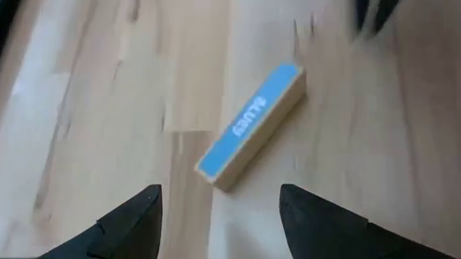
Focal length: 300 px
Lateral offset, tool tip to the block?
19 millimeters to the right
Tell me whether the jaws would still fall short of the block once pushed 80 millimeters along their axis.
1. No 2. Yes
1
